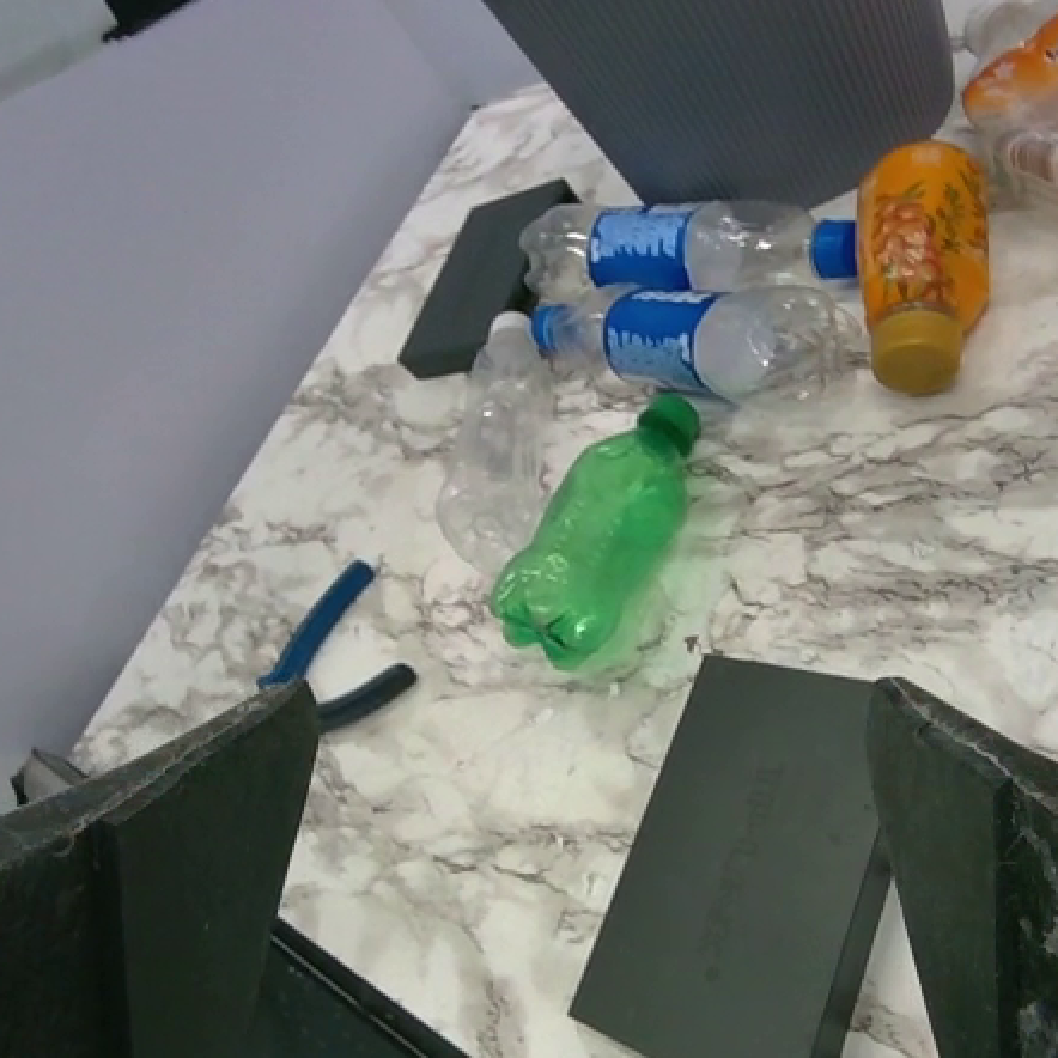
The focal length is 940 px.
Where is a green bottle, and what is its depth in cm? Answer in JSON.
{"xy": [597, 539], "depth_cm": 44.4}
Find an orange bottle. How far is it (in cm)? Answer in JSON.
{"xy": [920, 233], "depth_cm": 42.1}
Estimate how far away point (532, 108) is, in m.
0.858
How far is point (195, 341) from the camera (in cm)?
80.6
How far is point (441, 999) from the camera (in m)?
0.430
